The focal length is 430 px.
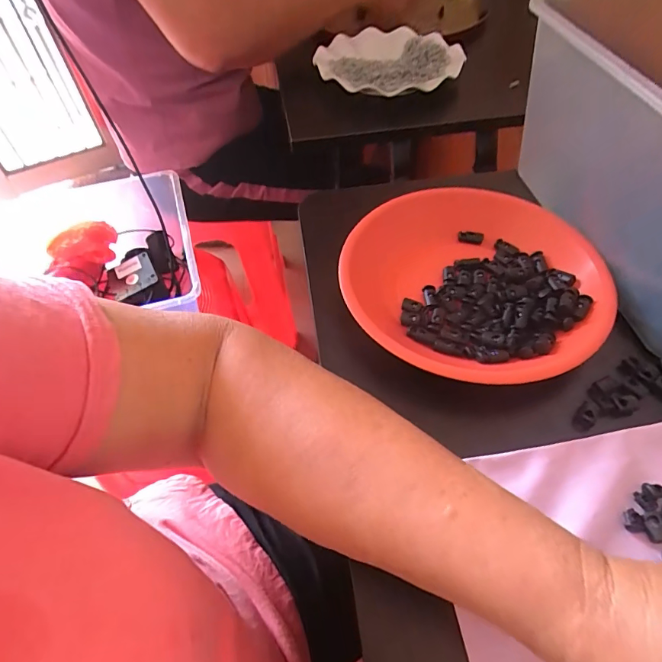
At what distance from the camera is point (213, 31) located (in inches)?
24.77

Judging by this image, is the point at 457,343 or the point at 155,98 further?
the point at 155,98

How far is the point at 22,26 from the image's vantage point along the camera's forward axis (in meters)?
1.276

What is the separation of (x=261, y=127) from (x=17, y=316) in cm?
70.1

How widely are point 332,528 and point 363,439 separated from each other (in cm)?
4.3

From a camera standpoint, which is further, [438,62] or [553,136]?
[438,62]

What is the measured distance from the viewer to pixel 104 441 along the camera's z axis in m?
0.197

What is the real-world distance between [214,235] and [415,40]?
0.631 m

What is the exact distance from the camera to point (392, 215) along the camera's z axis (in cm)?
37.4

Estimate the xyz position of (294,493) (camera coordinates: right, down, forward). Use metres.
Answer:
(-0.017, 0.078, 0.208)

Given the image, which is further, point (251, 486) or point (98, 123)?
point (98, 123)

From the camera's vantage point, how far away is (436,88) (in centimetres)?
52.3

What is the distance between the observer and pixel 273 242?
1405 millimetres

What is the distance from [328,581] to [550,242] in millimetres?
363

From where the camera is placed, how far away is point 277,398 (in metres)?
0.224

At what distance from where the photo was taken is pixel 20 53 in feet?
4.431

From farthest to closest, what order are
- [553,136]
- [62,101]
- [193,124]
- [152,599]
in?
[62,101] → [193,124] → [553,136] → [152,599]

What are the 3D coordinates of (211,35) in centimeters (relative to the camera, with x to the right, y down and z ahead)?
(-17.7, -43.8, 64.4)

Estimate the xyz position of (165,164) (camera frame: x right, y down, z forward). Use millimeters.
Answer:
(-285, -287, 748)

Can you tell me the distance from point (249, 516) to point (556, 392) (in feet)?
0.965

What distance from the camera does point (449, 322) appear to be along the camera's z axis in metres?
0.322

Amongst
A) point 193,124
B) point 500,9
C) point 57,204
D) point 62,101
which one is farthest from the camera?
point 62,101

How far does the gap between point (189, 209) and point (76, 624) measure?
0.820 meters
